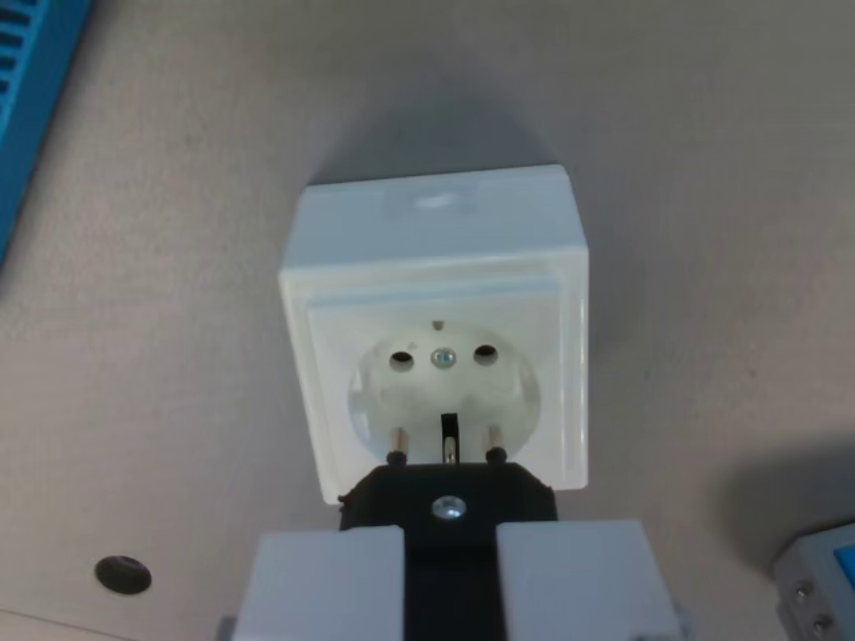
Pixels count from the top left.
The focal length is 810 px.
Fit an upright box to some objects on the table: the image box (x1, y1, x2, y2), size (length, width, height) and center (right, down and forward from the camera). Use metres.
- white power socket: [279, 166, 588, 503]; [0.059, 0.057, 0.051]; [0.004, 0.001, 0.186] m

